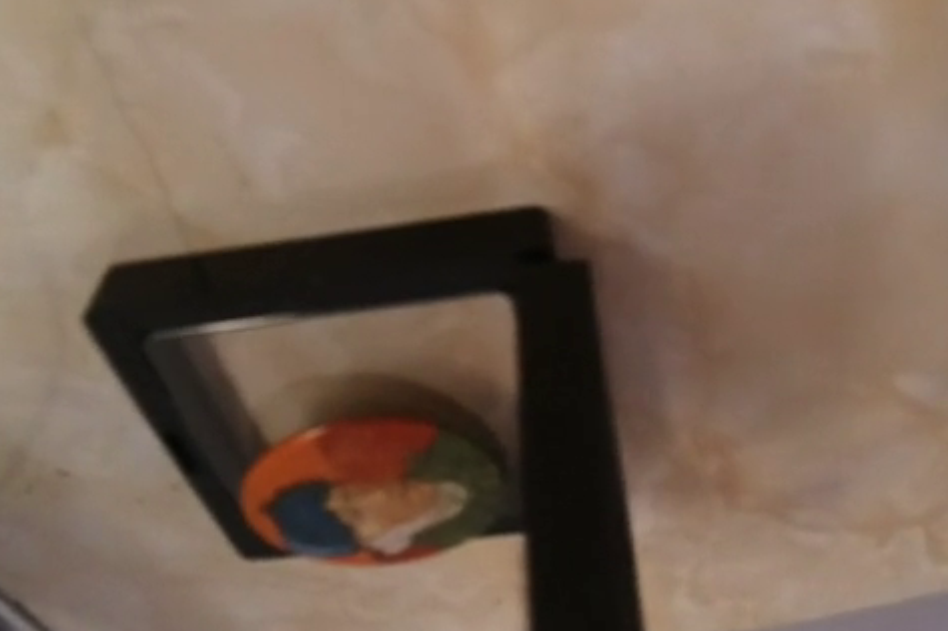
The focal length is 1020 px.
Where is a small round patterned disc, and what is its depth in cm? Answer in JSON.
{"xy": [363, 489], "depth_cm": 16.1}
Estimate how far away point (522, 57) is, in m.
0.129
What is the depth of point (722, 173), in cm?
14.4
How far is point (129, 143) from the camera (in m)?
0.132
